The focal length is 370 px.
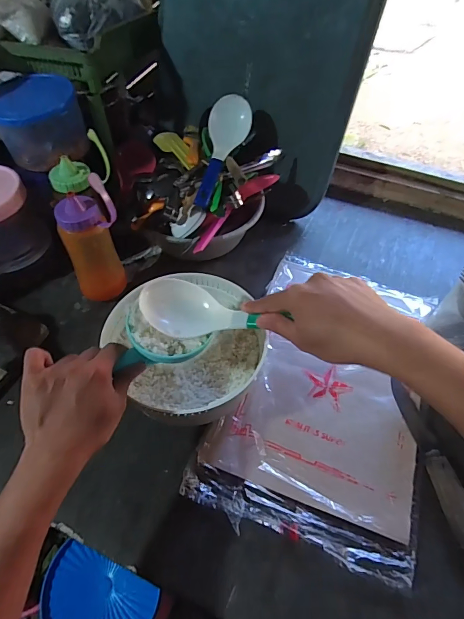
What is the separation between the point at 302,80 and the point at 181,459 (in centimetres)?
63.4

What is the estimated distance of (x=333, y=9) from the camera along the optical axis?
56.9 centimetres

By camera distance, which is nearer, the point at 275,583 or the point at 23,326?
the point at 275,583

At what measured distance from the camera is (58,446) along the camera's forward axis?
0.323 meters

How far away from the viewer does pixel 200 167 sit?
613 mm

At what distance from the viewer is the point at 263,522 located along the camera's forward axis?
438 millimetres

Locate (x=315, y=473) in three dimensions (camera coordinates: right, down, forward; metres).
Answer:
(0.107, 0.211, 0.479)

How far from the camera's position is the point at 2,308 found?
0.555m

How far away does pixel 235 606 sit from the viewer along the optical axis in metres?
0.404

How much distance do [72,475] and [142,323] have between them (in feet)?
0.521

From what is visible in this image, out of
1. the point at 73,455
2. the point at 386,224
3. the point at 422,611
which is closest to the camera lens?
the point at 73,455

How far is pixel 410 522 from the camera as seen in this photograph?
1.472 ft

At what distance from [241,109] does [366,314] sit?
484mm

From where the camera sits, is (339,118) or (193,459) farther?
(339,118)

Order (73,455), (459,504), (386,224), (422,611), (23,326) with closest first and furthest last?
(73,455)
(422,611)
(459,504)
(23,326)
(386,224)

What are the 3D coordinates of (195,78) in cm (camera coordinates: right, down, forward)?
(-6.8, -43.3, 69.8)

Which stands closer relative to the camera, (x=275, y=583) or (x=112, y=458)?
(x=275, y=583)

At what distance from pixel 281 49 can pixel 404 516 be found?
0.721 metres

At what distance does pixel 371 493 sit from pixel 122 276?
0.493 m

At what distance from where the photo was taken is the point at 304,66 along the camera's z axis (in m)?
0.623

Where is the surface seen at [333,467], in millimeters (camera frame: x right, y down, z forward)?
(132, 206, 485)

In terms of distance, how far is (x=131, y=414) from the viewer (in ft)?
1.661

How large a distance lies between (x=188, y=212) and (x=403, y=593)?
22.50 inches
